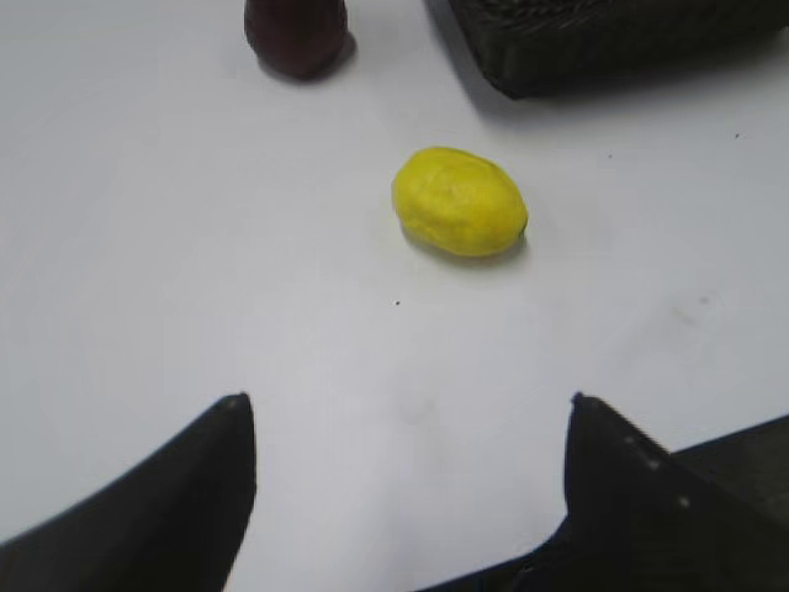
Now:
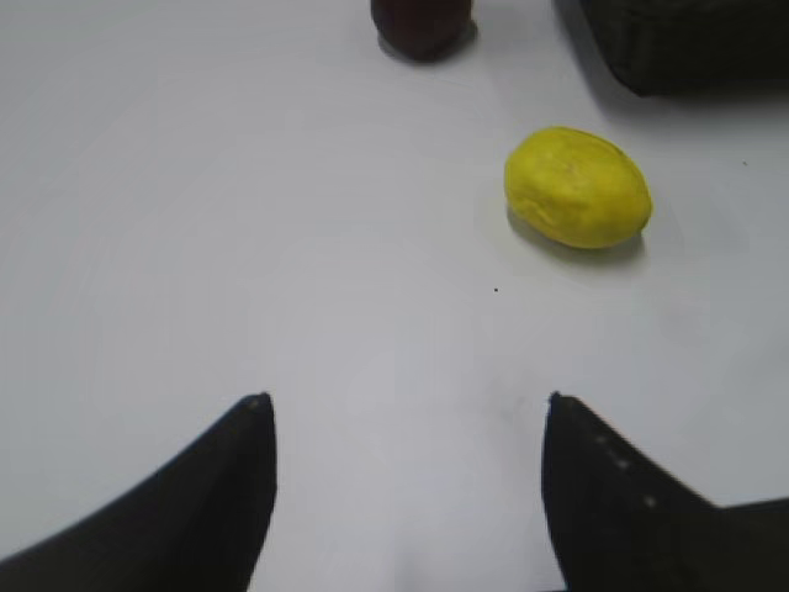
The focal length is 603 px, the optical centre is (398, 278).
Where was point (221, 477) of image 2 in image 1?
on the gripper
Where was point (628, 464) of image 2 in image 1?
on the gripper
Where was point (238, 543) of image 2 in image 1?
on the gripper
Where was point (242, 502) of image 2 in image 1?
on the gripper
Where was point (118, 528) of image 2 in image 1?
on the gripper
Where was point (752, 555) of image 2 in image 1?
on the gripper
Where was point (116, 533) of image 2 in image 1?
on the gripper
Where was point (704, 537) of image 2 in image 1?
on the gripper
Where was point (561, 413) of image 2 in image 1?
on the gripper
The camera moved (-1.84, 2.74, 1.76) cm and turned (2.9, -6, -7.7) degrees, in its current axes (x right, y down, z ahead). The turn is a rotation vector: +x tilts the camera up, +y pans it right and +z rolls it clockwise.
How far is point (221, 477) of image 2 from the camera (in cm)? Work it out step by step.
Match in image 1: it moves with the camera, so can't triangulate
Estimated depth: about 8.9 cm
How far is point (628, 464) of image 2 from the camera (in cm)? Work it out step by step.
Match in image 1: it moves with the camera, so can't triangulate
Estimated depth: about 9.0 cm
